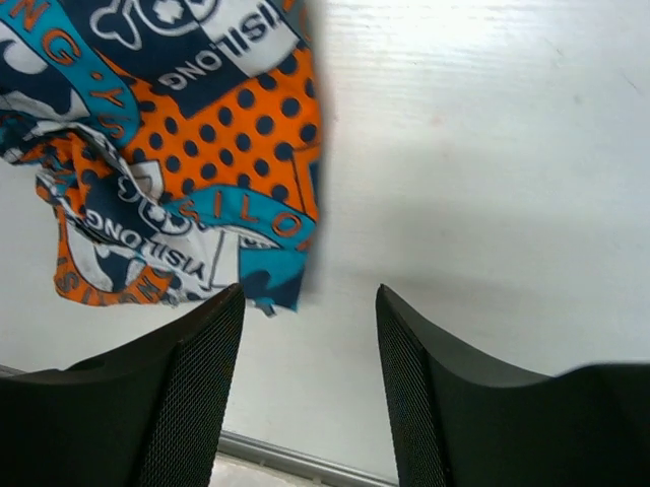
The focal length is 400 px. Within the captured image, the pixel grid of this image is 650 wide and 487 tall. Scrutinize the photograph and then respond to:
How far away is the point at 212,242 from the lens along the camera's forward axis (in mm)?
274

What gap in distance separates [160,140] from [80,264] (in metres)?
0.150

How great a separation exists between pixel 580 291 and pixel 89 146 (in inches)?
13.68

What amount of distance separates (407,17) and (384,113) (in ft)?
0.182

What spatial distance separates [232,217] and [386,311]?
6.82 inches

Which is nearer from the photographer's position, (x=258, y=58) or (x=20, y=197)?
(x=258, y=58)

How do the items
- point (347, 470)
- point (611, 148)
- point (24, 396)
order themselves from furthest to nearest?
point (347, 470), point (611, 148), point (24, 396)

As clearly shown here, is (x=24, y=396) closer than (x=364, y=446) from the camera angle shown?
Yes

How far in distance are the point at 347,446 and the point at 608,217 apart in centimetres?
26.7

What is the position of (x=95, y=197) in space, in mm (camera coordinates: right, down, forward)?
(-160, -37, 273)

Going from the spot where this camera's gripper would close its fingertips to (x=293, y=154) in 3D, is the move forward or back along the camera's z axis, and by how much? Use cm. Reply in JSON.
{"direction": "forward", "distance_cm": 10.7}

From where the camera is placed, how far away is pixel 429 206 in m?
0.264

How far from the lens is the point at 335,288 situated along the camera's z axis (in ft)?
0.988

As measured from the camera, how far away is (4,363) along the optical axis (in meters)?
0.453

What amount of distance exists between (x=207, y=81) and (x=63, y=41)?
8.0 centimetres

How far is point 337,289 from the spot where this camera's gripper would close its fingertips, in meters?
0.153

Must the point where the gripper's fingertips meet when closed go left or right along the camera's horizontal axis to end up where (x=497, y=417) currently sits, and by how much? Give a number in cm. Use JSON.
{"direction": "right", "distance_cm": 2.7}

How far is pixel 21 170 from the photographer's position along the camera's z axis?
1.161 feet

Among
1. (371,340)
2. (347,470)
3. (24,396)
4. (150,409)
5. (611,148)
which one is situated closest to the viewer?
(24,396)

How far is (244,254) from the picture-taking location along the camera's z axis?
0.269 metres

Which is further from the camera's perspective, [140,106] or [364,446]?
[364,446]

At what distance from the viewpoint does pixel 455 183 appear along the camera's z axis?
255 mm

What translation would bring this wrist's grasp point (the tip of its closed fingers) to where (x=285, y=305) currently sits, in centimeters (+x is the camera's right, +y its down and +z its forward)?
(-2.1, 2.2, 12.4)

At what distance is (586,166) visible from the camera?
0.231 m

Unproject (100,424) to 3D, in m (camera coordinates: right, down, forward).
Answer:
(-0.032, 0.025, 0.056)

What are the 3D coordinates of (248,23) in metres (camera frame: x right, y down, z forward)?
(-0.043, -0.123, 0.215)

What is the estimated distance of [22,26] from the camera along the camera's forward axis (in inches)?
8.61
